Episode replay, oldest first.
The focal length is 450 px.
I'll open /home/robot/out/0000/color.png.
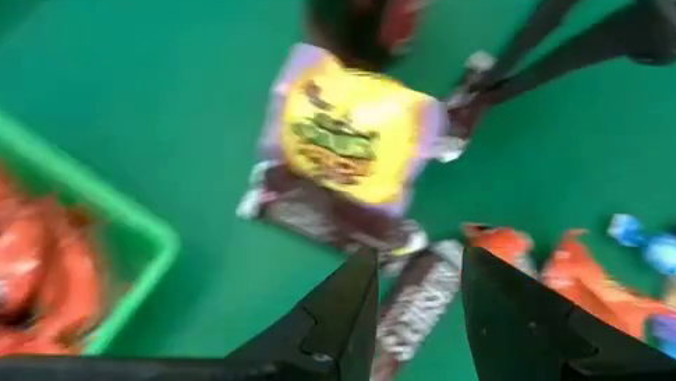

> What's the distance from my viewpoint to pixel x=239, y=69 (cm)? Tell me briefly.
Pixel x=239, y=69 sits 24.9 centimetres from the camera.
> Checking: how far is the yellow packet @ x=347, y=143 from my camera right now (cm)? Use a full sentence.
Along the camera's viewing axis, the yellow packet @ x=347, y=143 is 22.1 centimetres out.
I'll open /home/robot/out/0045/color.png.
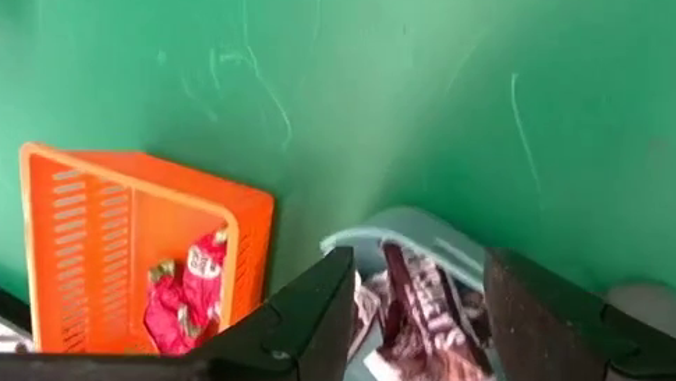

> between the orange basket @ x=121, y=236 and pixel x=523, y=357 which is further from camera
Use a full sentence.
As for the orange basket @ x=121, y=236 and pixel x=523, y=357, the farther away is the orange basket @ x=121, y=236.
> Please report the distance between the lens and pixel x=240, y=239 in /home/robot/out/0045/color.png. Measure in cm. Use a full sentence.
Pixel x=240, y=239 in /home/robot/out/0045/color.png has a depth from the camera of 18.6 centimetres.
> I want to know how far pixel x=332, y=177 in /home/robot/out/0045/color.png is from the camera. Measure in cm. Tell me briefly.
From the lens, pixel x=332, y=177 in /home/robot/out/0045/color.png is about 22.4 centimetres away.
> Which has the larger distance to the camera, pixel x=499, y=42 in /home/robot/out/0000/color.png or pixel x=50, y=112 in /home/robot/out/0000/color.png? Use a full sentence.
Between pixel x=499, y=42 in /home/robot/out/0000/color.png and pixel x=50, y=112 in /home/robot/out/0000/color.png, the object deeper in the scene is pixel x=499, y=42 in /home/robot/out/0000/color.png.
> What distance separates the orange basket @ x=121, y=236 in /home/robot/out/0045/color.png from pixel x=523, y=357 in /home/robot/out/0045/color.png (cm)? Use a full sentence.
The 3D distance between the orange basket @ x=121, y=236 in /home/robot/out/0045/color.png and pixel x=523, y=357 in /home/robot/out/0045/color.png comes to 24.6 centimetres.
